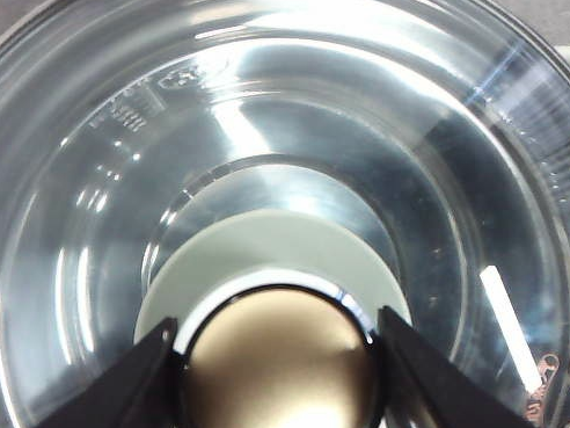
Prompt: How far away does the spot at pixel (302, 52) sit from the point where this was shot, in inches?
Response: 7.8 inches

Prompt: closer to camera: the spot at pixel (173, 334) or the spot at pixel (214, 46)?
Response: the spot at pixel (173, 334)

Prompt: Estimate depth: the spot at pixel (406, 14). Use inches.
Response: 6.8 inches

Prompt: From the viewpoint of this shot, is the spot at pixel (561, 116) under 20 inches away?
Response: yes

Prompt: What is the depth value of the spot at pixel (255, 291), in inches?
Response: 4.3 inches

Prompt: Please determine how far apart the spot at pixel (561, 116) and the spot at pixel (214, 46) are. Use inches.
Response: 4.8 inches

